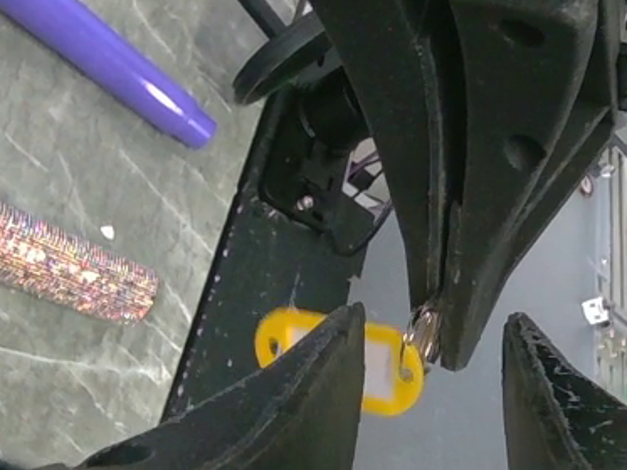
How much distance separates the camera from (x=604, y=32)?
11.4 centimetres

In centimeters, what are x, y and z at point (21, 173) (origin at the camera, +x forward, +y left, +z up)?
(47.0, 16.8, 3.6)

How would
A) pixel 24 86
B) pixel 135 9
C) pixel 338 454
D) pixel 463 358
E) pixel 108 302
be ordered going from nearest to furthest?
pixel 338 454
pixel 463 358
pixel 108 302
pixel 24 86
pixel 135 9

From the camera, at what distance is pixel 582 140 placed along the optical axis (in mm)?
165

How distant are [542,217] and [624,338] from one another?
77.0 cm

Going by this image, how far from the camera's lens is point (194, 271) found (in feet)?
1.717

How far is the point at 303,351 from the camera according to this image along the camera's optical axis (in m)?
0.117

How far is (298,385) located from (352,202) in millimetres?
534

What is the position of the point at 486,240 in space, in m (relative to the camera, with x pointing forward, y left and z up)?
(0.154, -0.038, -0.001)

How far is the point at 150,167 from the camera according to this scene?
52.6cm

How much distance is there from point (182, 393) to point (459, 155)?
379 mm

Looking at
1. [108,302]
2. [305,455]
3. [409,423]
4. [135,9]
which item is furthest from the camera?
[409,423]

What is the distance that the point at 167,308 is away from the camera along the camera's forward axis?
503 mm

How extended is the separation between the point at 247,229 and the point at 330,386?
0.455m

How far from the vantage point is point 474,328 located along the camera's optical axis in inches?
7.02

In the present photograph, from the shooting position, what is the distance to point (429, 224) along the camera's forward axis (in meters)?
0.159

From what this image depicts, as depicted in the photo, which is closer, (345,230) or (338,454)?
(338,454)

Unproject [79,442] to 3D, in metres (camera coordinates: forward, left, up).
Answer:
(0.444, 0.129, -0.118)

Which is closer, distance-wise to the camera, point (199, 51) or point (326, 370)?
point (326, 370)

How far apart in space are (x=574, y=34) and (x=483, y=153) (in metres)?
0.042

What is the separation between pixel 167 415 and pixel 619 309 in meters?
0.618

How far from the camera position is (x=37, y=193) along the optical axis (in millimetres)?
473

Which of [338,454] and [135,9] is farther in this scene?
[135,9]
